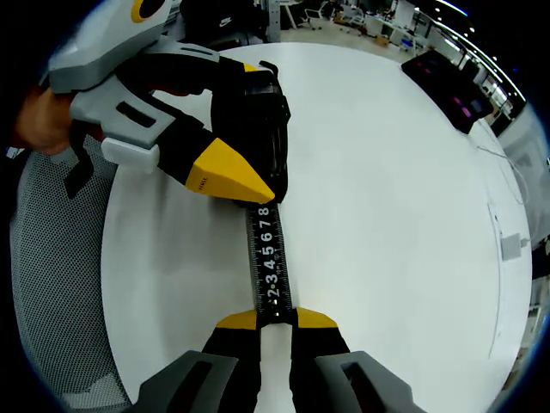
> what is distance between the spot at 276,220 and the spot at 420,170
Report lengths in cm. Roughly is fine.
Around 18 centimetres
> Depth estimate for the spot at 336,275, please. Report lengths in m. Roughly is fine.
Around 0.13 metres
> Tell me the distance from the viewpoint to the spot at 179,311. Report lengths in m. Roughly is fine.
Around 0.13 metres
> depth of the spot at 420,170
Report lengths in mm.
Around 157 millimetres
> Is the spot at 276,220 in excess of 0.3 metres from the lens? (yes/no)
No
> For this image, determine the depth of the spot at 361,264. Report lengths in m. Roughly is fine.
Around 0.13 metres
